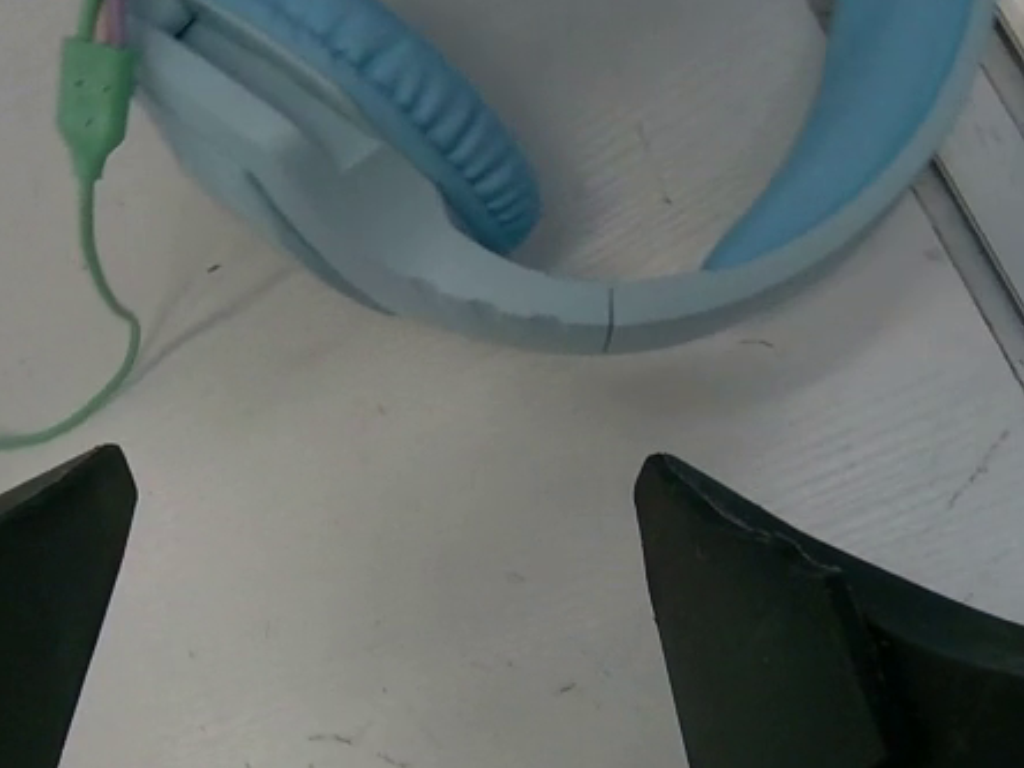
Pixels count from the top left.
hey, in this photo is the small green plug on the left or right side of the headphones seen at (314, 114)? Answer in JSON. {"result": "left"}
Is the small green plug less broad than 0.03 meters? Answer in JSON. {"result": true}
